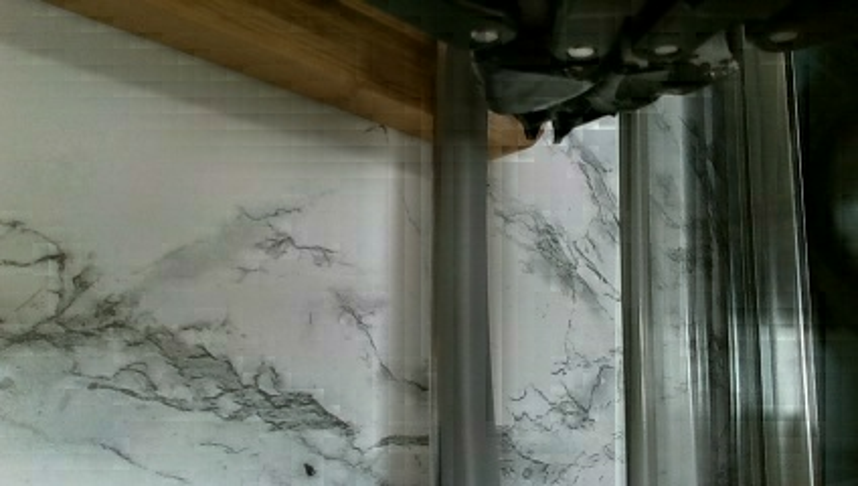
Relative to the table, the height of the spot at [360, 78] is 1.9 centimeters.
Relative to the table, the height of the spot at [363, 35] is 2.0 centimeters.
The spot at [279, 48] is 2.0 centimeters above the table.
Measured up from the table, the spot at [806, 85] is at 5.2 centimeters.
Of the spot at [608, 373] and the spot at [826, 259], the spot at [608, 373] is lower.
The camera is 17.8 centimeters above the table.
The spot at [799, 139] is 5.0 centimeters above the table.
